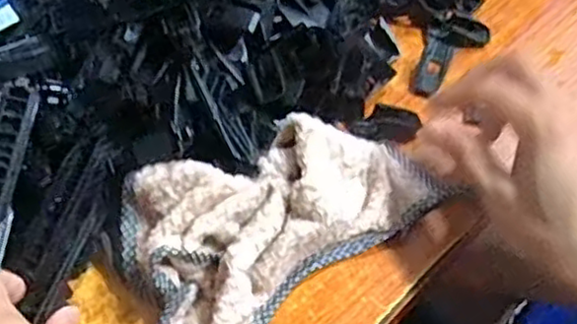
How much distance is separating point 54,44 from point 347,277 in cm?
20.0

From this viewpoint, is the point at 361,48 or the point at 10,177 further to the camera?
the point at 361,48

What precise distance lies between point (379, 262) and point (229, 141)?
10.2cm

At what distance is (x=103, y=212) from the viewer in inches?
14.61

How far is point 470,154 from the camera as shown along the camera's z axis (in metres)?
0.334

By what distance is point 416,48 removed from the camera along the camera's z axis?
0.447m

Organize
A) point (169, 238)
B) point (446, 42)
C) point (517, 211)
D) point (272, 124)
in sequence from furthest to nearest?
point (446, 42), point (272, 124), point (169, 238), point (517, 211)

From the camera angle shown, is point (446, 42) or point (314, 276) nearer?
point (314, 276)

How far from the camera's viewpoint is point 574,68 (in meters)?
0.434

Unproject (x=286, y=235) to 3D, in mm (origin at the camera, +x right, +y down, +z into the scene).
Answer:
(-1, 37, 353)

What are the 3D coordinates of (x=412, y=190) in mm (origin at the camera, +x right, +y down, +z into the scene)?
(70, 16, 390)

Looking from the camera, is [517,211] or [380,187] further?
[380,187]

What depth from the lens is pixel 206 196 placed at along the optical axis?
352 millimetres

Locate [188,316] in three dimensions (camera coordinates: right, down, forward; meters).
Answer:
(-0.049, 0.077, 0.358)

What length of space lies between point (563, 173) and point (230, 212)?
16.1cm

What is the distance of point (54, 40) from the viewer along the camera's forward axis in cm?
38.5

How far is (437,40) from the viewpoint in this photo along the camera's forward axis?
0.446 m

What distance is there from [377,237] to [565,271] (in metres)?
0.103

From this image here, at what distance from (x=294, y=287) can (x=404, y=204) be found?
2.98 inches

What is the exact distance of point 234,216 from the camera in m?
0.356

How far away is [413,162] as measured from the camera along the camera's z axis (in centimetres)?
40.1

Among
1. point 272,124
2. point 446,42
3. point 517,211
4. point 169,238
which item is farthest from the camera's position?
point 446,42

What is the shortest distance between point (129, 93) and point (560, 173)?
0.221 meters
